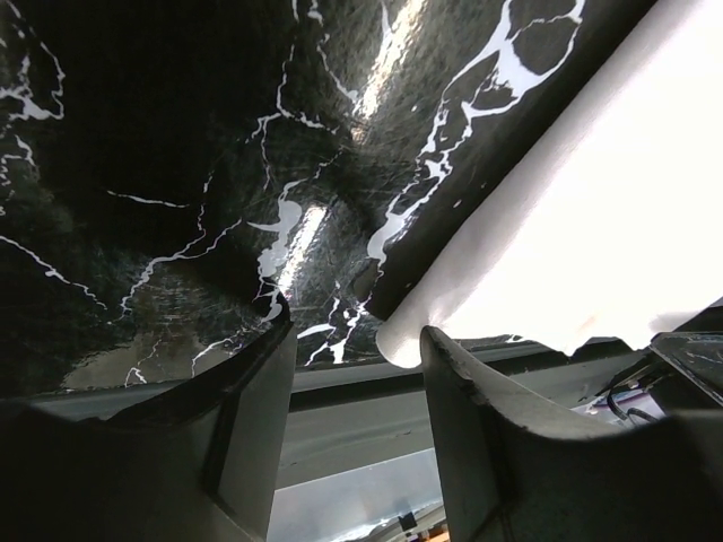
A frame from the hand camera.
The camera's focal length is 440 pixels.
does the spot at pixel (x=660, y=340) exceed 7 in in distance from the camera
yep

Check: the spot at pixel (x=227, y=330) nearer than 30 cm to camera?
yep

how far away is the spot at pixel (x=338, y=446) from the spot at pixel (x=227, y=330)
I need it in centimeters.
roughly 16.7 cm

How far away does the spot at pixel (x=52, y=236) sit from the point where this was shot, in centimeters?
roughly 9.2 cm

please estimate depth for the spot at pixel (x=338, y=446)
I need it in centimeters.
roughly 27.9 cm

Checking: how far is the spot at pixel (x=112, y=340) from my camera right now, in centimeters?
roughly 12.5 cm

